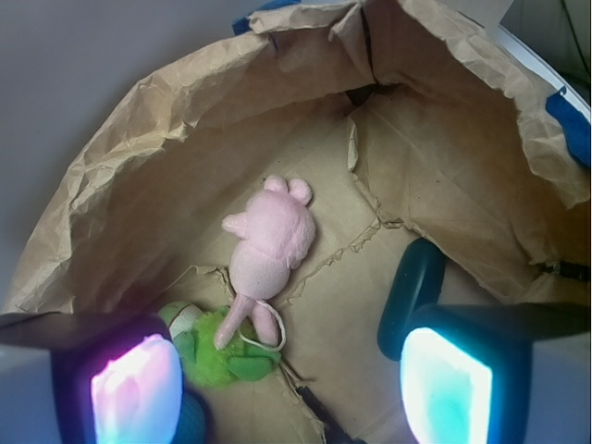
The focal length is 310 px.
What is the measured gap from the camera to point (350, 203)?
19.8 cm

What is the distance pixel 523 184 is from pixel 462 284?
6.7 centimetres

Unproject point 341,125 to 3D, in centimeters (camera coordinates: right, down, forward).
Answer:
(4.1, -6.8, 20.4)

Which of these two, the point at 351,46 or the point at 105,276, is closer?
the point at 351,46

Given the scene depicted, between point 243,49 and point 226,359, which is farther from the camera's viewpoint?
point 226,359

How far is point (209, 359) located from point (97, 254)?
7.8cm

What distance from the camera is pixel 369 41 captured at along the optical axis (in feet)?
0.381

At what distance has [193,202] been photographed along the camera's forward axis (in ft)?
0.664

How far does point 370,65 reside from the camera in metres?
0.132

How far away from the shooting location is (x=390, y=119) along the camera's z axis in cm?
19.5

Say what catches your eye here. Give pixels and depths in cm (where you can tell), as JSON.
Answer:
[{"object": "pink bunny", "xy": [267, 242], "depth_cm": 17.0}, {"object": "lime-green plush", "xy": [223, 347], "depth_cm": 16.3}, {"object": "brown paper bin", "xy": [149, 166]}]

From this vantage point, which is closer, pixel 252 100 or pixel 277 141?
pixel 252 100

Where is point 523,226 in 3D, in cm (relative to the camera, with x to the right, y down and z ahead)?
(14.2, 0.0, 17.0)

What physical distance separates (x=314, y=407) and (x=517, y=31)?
1.588 feet

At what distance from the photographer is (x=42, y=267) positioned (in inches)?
4.40

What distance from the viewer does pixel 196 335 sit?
0.167 meters

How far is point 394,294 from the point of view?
6.71 inches

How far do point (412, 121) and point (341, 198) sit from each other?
0.066m
